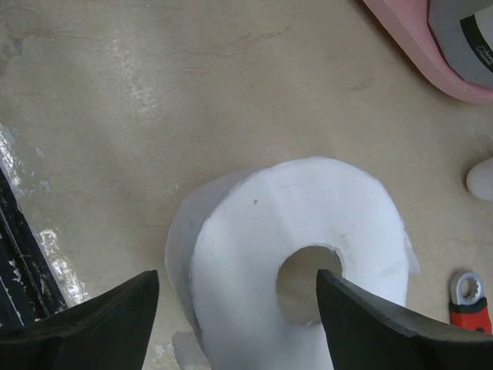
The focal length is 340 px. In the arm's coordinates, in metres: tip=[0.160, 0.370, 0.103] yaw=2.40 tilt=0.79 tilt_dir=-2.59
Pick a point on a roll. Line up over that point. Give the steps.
Roll: pixel (286, 207)
Spot straight below the gripper: (235, 271)
Gap right in the image ~ 0.020 m
Gap up in the image ~ 0.028 m
Image right, in the arm's axes = (cos(yaw), sin(yaw)) = (cos(2.40), sin(2.40)) = (-0.737, 0.675)
Image up, in the arm's axes = (-sin(yaw), cos(yaw)) = (-0.675, -0.737)
Move = gap right * image right + gap up * image up = 0.020 * (-0.737, 0.675) + 0.028 * (-0.675, -0.737) = (-0.034, -0.007) m
Goal = tip + move = (0.160, 0.370) + (-0.034, -0.007) = (0.126, 0.363) m
Length of the move = sqrt((-0.034)**2 + (-0.007)**2) = 0.035 m
Lined up before moving (within 0.02 m)? 0.035 >= 0.02, so no
